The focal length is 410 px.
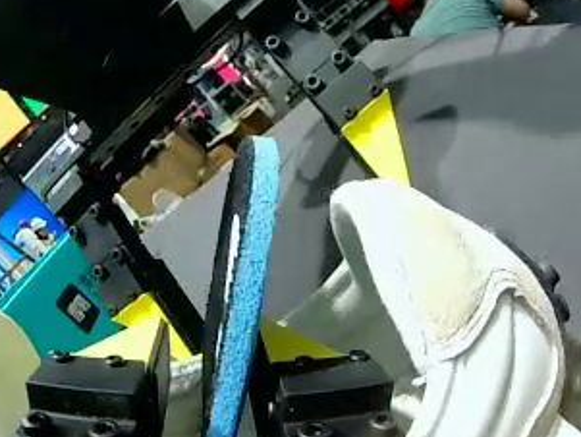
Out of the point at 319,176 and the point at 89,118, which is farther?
the point at 319,176

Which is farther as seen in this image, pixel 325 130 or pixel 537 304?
pixel 325 130

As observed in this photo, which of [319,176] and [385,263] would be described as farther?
[319,176]

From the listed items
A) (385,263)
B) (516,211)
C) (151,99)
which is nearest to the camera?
(385,263)

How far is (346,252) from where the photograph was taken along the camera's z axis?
0.371 feet

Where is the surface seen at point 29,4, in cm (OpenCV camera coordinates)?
(-7.7, -6.3, 9.2)

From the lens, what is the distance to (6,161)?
6118mm

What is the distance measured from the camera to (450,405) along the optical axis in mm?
71

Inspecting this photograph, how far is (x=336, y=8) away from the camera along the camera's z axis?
2.141m

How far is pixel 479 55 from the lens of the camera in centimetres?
39.8

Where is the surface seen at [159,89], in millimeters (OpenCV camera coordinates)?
(-50, -49, 145)

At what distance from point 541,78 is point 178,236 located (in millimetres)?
618

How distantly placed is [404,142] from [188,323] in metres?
0.304

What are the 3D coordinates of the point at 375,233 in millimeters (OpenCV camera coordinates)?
(17, 3, 82)

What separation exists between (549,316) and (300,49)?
0.368 feet

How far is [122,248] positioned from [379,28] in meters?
2.426

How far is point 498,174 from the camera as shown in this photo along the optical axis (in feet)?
0.807

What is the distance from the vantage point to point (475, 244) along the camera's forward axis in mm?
86

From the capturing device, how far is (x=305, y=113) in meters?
0.775

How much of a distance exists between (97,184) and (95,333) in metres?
0.363

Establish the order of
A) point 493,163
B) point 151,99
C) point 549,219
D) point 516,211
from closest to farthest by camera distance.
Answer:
point 151,99 → point 549,219 → point 516,211 → point 493,163

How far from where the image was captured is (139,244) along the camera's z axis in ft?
0.518

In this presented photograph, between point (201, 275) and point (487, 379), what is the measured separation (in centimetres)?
44.4
